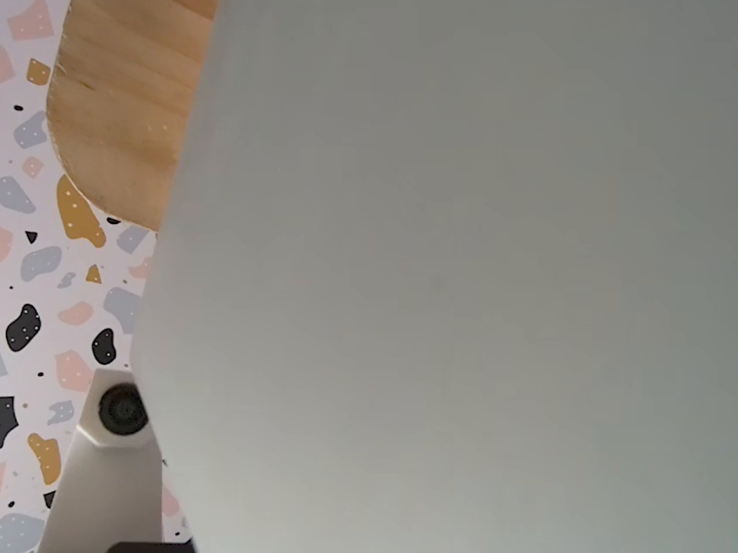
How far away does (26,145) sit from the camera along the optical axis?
24.34 inches

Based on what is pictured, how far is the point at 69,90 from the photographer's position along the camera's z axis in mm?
223

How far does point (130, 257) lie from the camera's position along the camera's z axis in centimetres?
67.2

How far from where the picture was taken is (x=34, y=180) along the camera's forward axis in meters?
0.626

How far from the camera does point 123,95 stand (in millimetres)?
231

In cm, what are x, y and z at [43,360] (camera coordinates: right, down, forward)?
(-35.5, 8.8, 64.7)

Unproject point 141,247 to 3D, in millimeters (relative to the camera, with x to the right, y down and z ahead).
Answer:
(-257, -28, 676)

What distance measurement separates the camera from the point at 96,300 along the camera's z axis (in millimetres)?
663

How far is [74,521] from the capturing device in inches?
8.95

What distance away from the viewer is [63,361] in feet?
2.149

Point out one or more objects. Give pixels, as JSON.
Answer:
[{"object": "lid", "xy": [692, 354]}]
